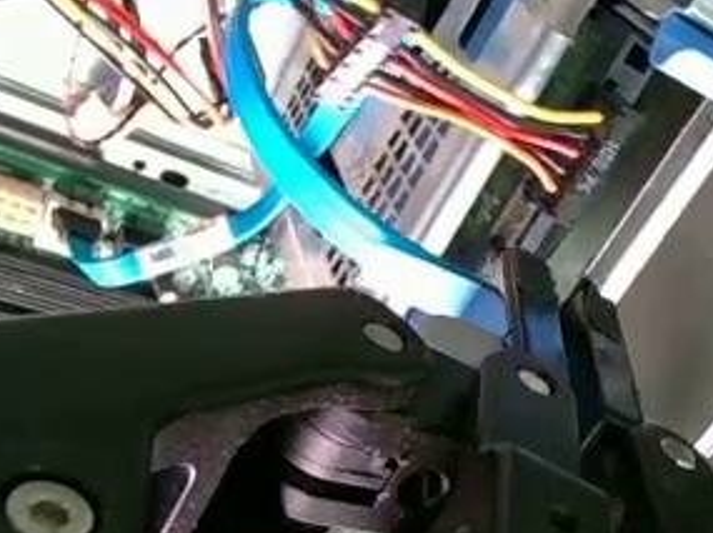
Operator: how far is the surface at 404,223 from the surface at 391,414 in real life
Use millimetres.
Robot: 109 millimeters.
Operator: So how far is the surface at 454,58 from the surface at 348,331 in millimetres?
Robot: 68 millimeters.
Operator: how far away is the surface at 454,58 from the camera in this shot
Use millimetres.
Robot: 163 millimeters.
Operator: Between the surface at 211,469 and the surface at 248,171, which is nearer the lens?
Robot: The surface at 211,469.
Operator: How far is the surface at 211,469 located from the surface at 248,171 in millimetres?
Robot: 252 millimeters.
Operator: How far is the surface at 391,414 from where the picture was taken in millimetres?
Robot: 110 millimeters.
